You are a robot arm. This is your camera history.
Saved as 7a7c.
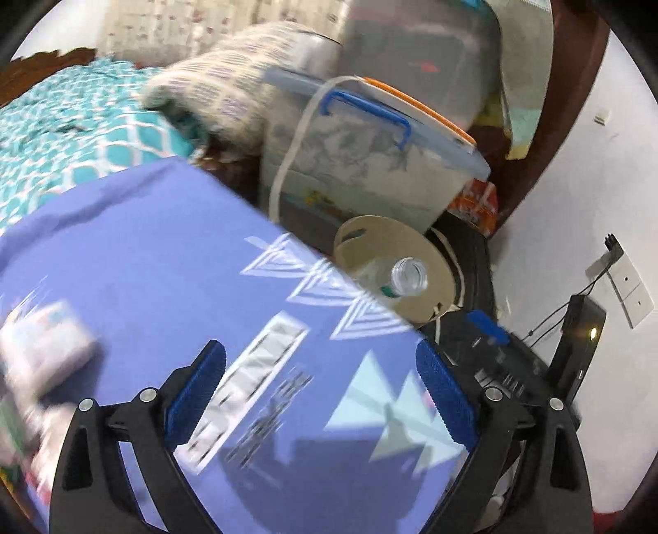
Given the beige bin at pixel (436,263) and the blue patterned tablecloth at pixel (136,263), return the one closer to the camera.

blue patterned tablecloth

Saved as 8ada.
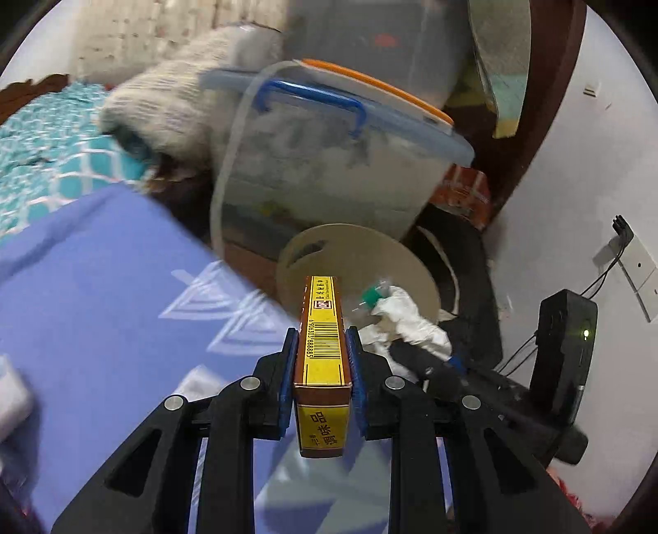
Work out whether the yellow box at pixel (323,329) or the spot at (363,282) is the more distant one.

spot at (363,282)

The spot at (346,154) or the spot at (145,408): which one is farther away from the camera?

spot at (346,154)

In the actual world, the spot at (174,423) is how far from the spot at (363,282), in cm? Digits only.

38.5

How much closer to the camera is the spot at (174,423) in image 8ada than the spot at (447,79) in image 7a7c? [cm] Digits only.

26.1

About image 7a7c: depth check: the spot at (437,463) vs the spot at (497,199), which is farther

spot at (497,199)

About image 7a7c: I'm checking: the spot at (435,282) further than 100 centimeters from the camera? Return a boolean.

false

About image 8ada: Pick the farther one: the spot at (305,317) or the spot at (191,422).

spot at (305,317)

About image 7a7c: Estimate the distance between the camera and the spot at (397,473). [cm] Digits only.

17.4

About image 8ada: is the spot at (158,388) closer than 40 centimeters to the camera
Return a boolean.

true

